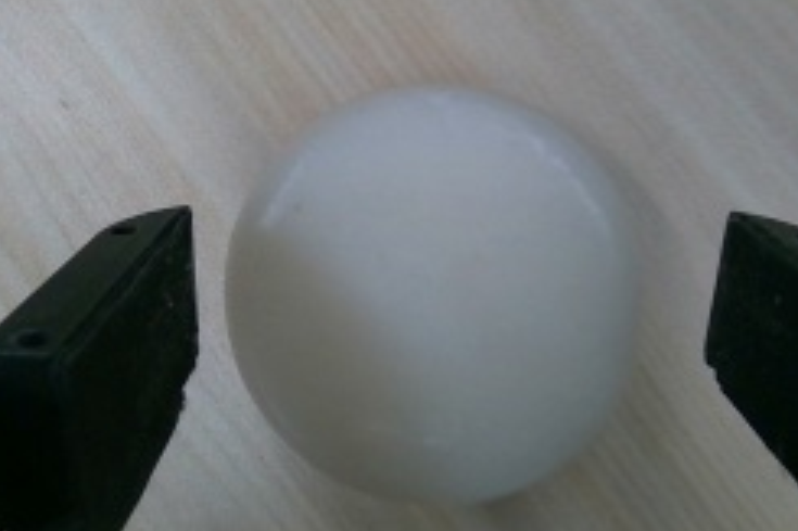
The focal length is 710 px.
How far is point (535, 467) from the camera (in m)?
0.108
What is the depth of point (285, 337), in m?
0.106
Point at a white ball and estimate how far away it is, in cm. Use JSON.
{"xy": [428, 268], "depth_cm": 10.5}
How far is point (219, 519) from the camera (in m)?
0.142
